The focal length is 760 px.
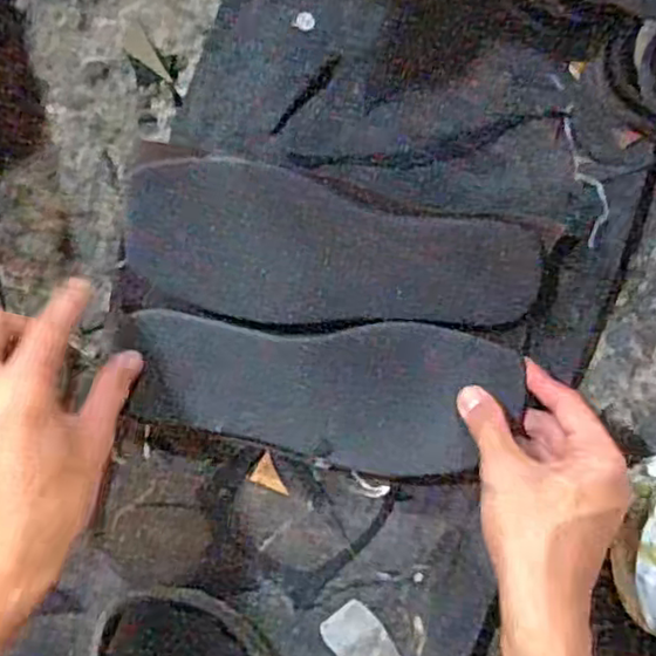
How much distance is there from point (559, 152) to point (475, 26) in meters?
0.10

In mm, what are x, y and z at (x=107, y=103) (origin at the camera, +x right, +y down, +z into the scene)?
(-135, -137, 467)

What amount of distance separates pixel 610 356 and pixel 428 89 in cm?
21.2

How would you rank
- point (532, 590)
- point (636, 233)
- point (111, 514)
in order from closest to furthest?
1. point (532, 590)
2. point (111, 514)
3. point (636, 233)

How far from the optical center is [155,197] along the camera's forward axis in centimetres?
45.3

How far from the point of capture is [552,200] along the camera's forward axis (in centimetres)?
49.0

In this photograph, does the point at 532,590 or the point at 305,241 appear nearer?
the point at 532,590

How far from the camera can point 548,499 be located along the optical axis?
0.39 m

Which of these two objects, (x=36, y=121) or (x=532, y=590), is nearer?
(x=532, y=590)

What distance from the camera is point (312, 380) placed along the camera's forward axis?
47.8 cm

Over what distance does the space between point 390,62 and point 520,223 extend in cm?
13.0

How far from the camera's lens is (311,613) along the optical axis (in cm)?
46.9

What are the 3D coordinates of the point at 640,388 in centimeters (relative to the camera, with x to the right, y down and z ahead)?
(20.8, 4.0, 50.4)

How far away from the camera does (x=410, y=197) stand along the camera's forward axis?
0.49m

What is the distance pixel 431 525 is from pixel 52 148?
1.079ft

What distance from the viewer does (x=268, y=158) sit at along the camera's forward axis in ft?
1.54

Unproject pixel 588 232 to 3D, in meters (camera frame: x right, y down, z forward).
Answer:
(0.170, -0.062, 0.493)

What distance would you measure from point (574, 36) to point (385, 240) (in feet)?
0.56

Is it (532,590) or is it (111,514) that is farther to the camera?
(111,514)

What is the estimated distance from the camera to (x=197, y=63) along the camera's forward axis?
47.1 cm

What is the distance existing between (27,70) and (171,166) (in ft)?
0.35

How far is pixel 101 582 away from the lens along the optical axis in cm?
45.3

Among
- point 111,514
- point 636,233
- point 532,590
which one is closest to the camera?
point 532,590
